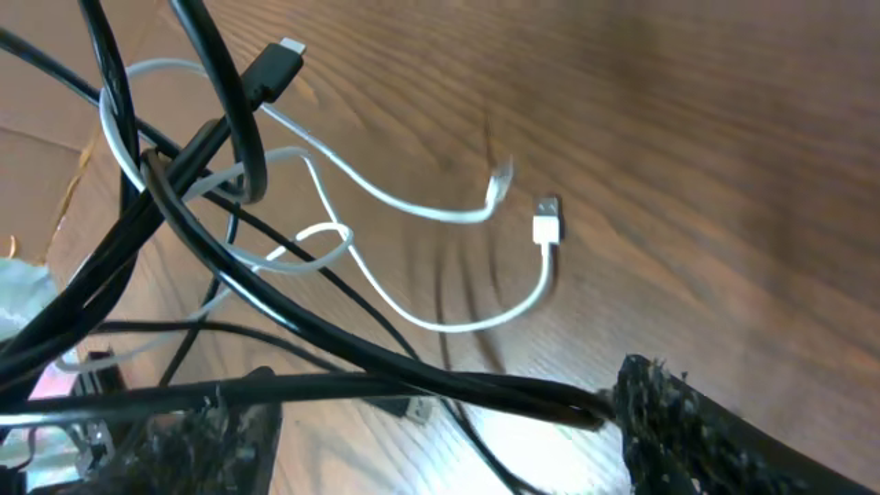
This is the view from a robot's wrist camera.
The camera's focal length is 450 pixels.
### Would the hand remain short of the plug @ <545, 222> following a 3 inches forward move along its axis?
Yes.

### Side offset from my fingertips to the plug @ <545, 222>, in inches?
Right by 2.4 inches.

